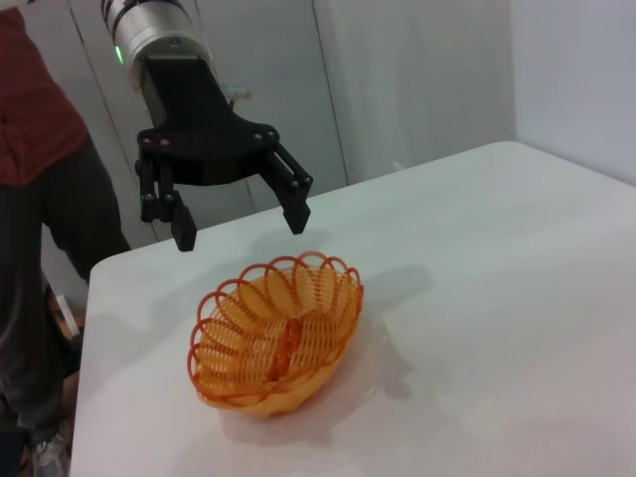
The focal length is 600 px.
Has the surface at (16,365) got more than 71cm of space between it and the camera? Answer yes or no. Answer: yes
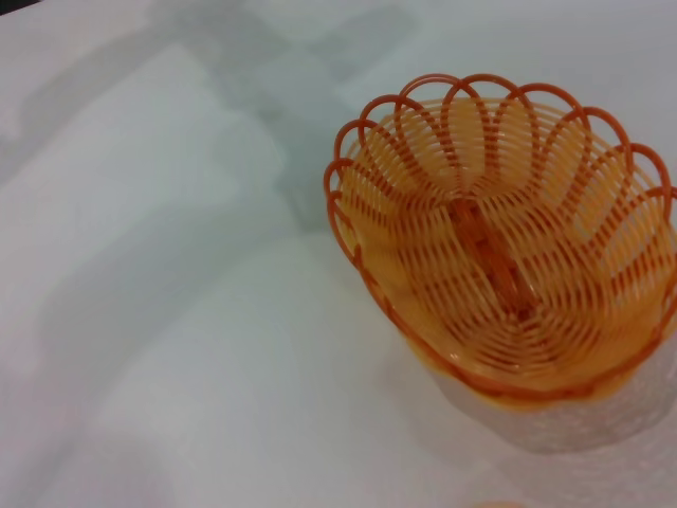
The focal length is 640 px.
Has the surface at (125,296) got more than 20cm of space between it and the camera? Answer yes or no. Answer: yes
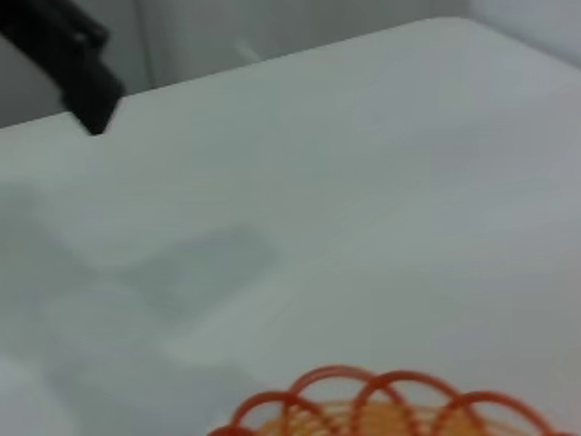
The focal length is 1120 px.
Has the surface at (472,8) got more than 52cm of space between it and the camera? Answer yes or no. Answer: yes
